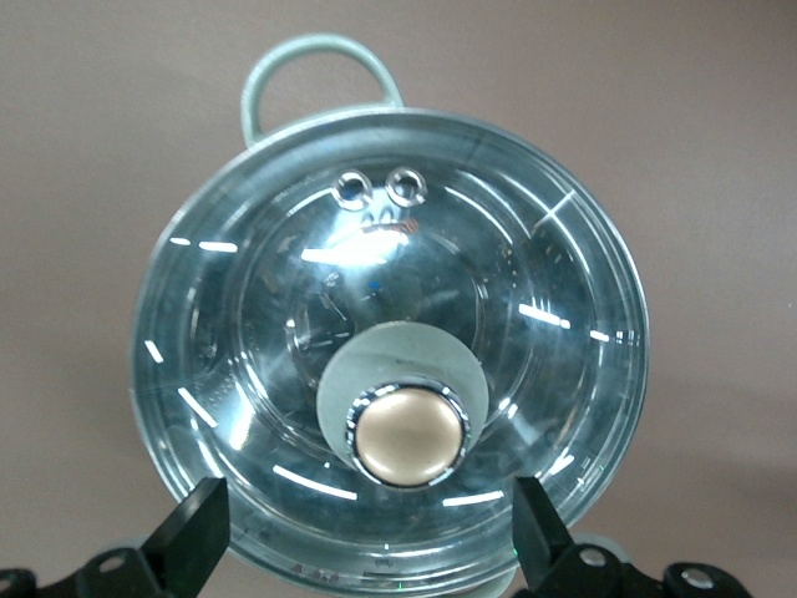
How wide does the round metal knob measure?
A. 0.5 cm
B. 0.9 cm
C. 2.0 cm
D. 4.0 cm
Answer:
D. 4.0 cm
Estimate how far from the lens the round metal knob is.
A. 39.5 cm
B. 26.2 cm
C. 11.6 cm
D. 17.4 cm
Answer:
D. 17.4 cm
